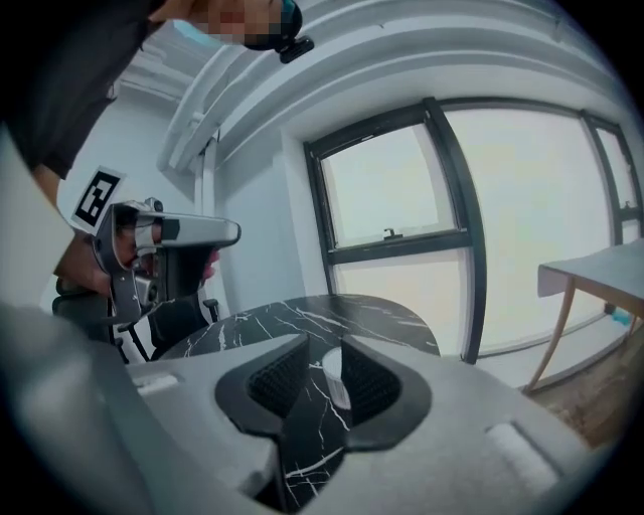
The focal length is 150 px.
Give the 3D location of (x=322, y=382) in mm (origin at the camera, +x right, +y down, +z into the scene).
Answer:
(-3, 222, 224)

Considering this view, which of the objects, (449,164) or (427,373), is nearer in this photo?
(427,373)

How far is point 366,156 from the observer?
0.92 m

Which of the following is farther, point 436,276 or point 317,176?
point 317,176

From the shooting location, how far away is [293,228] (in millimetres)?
810

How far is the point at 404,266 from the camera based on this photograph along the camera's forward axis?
0.89 metres

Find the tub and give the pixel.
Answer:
(331, 378)

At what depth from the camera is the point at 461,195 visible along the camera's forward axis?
25.20 inches

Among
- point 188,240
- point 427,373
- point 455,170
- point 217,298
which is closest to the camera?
point 427,373

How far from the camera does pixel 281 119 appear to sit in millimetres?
788

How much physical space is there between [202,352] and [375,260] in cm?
97.4

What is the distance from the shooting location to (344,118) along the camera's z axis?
0.81m

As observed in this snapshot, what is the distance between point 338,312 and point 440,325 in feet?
2.65

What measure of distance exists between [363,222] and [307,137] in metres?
0.77

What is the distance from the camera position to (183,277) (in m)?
0.14

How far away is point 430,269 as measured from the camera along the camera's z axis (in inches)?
32.28

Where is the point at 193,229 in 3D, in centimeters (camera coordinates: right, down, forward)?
(-12.6, -2.6, 12.0)

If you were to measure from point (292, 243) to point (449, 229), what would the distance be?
2.999ft
